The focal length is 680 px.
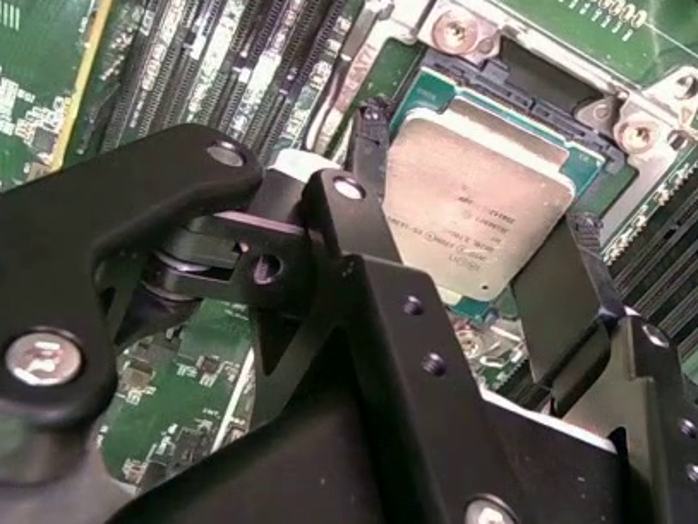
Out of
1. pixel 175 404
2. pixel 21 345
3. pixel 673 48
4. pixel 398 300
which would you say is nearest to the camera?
pixel 21 345

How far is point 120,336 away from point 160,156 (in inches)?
1.04

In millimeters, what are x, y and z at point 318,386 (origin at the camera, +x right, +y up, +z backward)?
(-4, -17, -97)

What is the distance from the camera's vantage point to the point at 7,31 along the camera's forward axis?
0.458 ft

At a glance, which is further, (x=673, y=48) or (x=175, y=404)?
(x=175, y=404)

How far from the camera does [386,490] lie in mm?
69

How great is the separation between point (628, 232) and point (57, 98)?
5.22 inches

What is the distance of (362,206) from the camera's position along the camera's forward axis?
0.111m

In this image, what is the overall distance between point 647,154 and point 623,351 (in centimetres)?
5.1

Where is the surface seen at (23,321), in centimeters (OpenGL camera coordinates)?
(-3.1, -0.6, -6.8)

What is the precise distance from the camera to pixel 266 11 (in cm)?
13.2

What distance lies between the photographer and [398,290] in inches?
3.51

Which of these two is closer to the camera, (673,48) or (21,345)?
(21,345)

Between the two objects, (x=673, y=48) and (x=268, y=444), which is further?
(x=673, y=48)

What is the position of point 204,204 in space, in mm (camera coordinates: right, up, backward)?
(-21, 8, -100)

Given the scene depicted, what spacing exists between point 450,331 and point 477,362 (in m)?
0.101

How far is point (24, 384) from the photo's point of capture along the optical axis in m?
0.062

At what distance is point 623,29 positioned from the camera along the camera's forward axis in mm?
131

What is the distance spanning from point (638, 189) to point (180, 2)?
10.6 cm

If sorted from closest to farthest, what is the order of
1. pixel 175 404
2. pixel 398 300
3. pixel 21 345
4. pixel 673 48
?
1. pixel 21 345
2. pixel 398 300
3. pixel 673 48
4. pixel 175 404

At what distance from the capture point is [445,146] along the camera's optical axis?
13.9 centimetres

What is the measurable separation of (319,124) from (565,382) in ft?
0.240

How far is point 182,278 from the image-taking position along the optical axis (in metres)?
0.105
